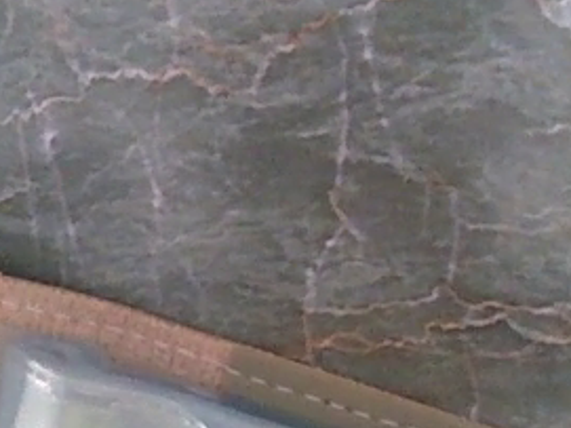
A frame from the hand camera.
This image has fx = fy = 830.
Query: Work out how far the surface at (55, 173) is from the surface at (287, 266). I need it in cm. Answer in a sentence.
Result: The surface at (55, 173) and the surface at (287, 266) are 3 centimetres apart.
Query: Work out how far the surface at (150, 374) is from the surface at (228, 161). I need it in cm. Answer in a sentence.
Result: The surface at (150, 374) and the surface at (228, 161) are 3 centimetres apart.
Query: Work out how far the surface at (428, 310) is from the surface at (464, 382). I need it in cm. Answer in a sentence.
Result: The surface at (428, 310) and the surface at (464, 382) are 1 centimetre apart.
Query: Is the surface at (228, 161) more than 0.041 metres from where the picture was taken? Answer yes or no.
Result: yes
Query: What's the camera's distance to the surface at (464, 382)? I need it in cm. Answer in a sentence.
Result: From the lens, the surface at (464, 382) is about 9 centimetres away.
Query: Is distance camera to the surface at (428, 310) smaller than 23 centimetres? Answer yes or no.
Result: yes
